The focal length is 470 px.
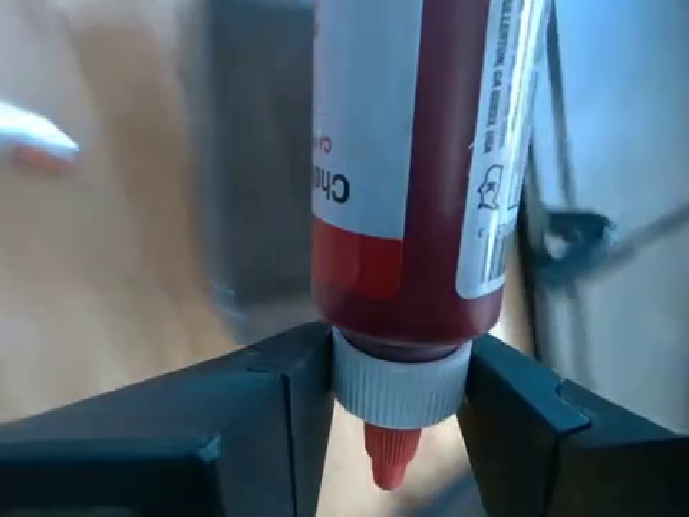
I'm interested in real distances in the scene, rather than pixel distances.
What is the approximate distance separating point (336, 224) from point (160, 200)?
0.631ft

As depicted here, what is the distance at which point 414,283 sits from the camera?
7.5 cm

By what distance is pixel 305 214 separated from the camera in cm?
29.0

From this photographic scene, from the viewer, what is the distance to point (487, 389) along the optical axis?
8.0 cm

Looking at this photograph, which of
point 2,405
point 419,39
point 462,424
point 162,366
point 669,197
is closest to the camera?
point 419,39

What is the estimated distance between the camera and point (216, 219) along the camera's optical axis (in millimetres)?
261

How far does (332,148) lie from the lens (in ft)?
0.245

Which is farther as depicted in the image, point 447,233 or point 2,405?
point 2,405

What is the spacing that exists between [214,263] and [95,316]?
0.213 ft

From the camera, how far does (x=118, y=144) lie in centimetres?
22.9

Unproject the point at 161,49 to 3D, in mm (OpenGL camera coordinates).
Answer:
(-91, 104, -233)

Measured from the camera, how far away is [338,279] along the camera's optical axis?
0.081m

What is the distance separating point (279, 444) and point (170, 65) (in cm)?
22.8

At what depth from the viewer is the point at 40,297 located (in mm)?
221

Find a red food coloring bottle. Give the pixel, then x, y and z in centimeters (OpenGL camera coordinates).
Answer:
[409,173], at (1.0, 1.3, -7.0)

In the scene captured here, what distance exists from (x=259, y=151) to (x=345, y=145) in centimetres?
20.6

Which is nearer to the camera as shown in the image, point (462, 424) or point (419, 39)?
point (419, 39)

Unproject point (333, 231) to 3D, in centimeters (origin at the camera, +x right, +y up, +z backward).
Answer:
(-0.2, 0.4, -7.9)
